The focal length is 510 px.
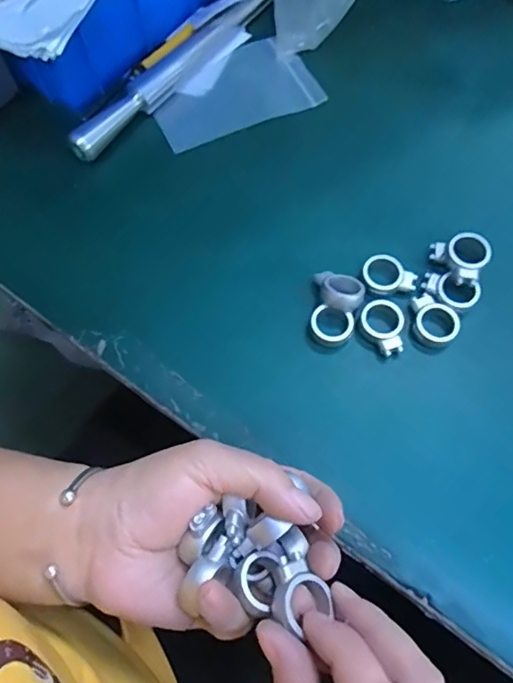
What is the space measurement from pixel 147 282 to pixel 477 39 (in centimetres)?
33.2

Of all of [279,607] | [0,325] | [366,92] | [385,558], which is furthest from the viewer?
[0,325]

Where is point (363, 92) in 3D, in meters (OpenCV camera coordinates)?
(0.081, -0.190, 0.393)

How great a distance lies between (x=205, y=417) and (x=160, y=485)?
0.084 metres

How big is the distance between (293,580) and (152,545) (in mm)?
61

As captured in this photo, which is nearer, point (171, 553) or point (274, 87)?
point (171, 553)

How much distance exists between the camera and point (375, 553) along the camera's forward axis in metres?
0.269

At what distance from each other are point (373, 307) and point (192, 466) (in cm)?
15.5

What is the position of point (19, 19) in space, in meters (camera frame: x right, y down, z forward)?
(-0.135, -0.184, 0.294)

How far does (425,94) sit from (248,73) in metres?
0.138

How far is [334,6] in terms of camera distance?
0.386 metres

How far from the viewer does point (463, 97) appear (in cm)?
39.8

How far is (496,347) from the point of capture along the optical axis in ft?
1.240

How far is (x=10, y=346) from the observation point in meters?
1.198

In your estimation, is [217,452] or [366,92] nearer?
[217,452]

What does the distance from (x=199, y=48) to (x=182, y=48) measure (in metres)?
0.013

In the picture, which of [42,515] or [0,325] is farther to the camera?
[0,325]

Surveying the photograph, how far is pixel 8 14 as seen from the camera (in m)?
0.295

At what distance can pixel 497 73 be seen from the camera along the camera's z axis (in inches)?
16.15

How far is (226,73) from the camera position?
0.401 m

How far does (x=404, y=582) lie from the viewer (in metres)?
0.266

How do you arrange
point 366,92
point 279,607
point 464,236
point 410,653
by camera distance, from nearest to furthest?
point 410,653 < point 279,607 < point 464,236 < point 366,92

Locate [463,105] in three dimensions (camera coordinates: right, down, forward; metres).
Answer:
(0.159, -0.182, 0.396)
